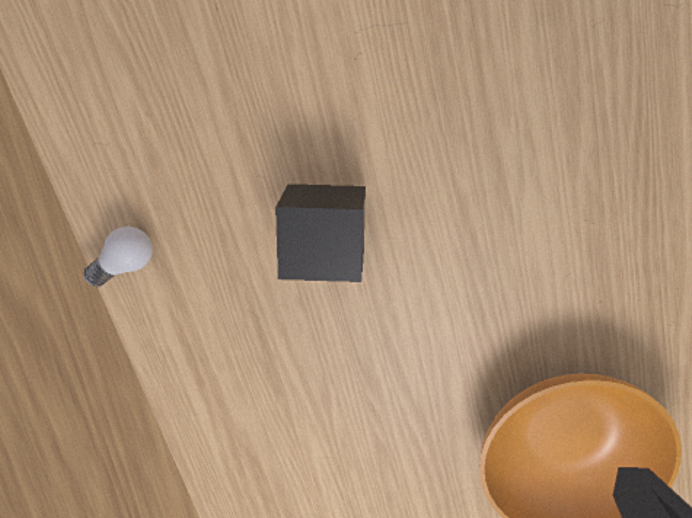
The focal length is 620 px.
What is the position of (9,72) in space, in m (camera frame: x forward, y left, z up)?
(0.341, 0.178, 0.099)

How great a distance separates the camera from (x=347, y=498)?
17.23 inches

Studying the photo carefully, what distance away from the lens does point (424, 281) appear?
373 millimetres

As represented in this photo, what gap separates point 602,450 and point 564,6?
278 millimetres

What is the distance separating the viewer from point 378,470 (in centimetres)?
42.7

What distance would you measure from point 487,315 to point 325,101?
0.159 metres

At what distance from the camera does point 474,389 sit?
1.309ft

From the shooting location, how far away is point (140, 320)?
393mm

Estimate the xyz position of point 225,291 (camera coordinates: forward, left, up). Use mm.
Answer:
(383, 73, -20)

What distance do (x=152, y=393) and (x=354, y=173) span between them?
199 mm

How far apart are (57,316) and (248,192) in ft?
0.488

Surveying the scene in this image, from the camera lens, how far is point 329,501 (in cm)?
43.9

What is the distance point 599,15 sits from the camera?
0.313 metres

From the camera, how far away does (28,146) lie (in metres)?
0.357

